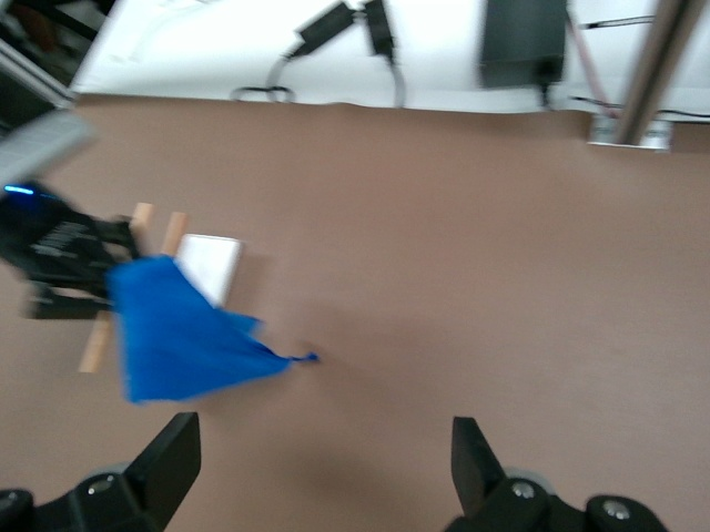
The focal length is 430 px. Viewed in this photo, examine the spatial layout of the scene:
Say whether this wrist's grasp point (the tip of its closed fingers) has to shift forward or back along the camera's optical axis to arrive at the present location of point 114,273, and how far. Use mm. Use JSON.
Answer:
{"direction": "forward", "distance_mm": 181}

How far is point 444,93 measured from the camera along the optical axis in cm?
68.3

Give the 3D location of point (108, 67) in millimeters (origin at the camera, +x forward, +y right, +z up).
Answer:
(1045, -614, 494)

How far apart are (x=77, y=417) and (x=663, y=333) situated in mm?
860

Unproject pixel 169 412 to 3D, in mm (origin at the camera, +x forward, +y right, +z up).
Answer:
(648, -287, -221)

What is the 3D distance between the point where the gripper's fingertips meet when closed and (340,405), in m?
0.423

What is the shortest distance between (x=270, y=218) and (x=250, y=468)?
37.8 cm

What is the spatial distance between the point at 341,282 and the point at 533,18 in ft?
1.507

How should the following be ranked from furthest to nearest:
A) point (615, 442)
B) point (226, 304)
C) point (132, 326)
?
point (226, 304)
point (615, 442)
point (132, 326)

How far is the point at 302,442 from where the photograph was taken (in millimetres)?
568

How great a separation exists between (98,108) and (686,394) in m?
1.211

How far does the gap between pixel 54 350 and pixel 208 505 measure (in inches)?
17.19

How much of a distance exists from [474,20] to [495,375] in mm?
578

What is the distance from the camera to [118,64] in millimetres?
1034

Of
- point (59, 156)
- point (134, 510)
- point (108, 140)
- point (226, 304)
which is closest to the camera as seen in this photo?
point (134, 510)

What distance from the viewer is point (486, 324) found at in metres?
0.541

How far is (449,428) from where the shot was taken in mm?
514

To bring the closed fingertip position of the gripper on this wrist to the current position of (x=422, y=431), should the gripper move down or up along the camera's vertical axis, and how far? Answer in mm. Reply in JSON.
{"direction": "down", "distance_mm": 141}

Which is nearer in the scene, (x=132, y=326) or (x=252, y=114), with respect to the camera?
(x=132, y=326)

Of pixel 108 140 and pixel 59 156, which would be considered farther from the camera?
pixel 108 140

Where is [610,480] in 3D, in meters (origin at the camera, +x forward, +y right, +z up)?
(0.444, 0.264, -0.222)

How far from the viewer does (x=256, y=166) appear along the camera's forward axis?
764 mm

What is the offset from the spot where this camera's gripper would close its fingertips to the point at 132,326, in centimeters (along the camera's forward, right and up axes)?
(15.2, -15.6, 1.6)

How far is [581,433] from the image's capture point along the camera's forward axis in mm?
466

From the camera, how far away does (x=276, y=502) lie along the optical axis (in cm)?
55.2

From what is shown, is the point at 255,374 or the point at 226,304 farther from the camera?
the point at 226,304

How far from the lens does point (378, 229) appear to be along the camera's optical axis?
2.095 ft
